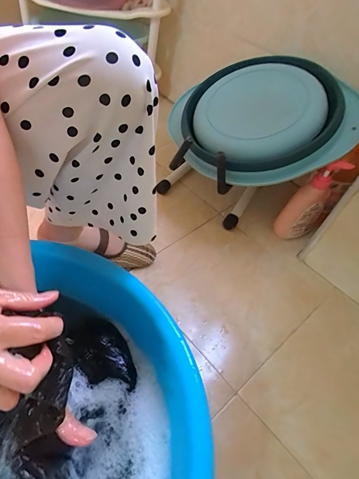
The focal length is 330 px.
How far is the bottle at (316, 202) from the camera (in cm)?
74.6
